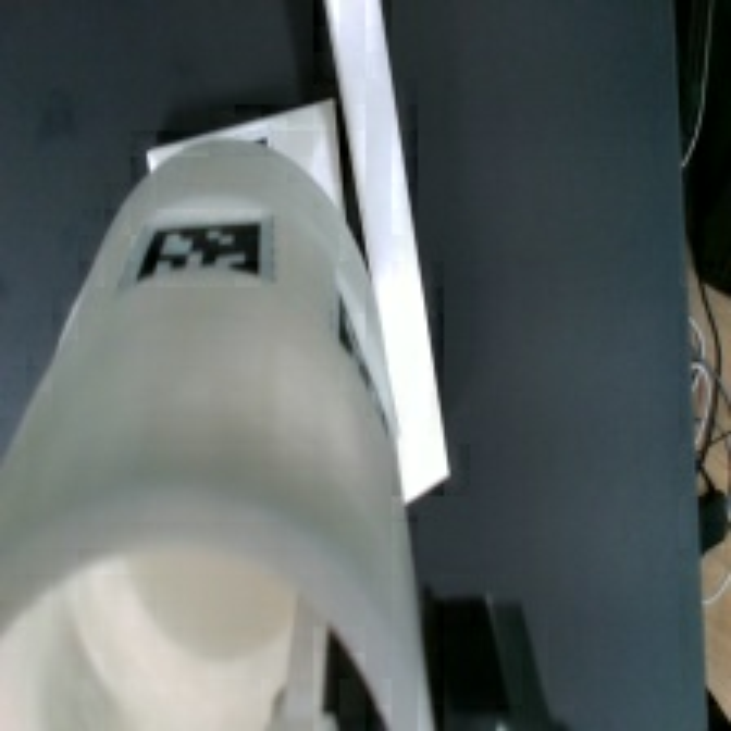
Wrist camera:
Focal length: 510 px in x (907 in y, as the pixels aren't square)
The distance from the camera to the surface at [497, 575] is 30.2 cm.
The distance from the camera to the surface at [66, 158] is 23.6 cm.
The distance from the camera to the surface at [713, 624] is 121.7 cm.
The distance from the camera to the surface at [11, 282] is 24.1 cm.
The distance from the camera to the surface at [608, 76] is 26.5 cm.
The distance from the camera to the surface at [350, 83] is 21.7 cm.
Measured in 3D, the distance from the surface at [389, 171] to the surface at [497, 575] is 15.6 cm.
